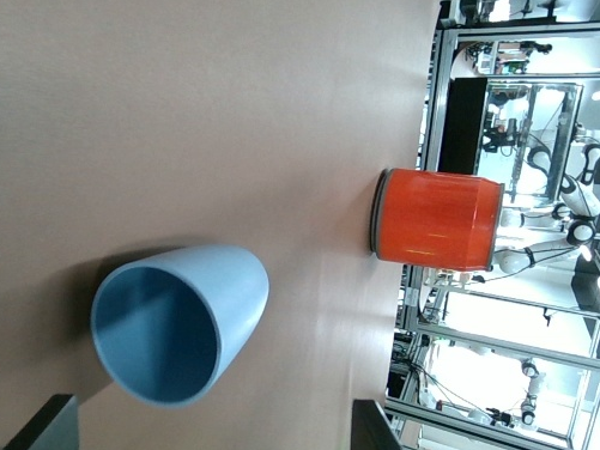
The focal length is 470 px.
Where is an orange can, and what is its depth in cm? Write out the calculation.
Pixel: (434, 219)
Opposite edges: (373, 210), (496, 228)
Apparent span = sqrt((496 - 373)**2 + (228 - 210)**2) = 124 px
Actual span ~ 19.4 cm
Depth = focal length * actual span / apparent span = 470 * 19.4 / 124 = 73.5 cm
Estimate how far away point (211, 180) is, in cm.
32.8
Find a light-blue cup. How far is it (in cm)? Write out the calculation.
Pixel: (175, 312)
Opposite edges: (120, 384), (223, 246)
Apparent span = sqrt((223 - 120)**2 + (384 - 246)**2) = 172 px
Actual span ~ 9.6 cm
Depth = focal length * actual span / apparent span = 470 * 9.6 / 172 = 26.2 cm
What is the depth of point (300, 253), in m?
0.514
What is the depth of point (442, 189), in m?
0.773
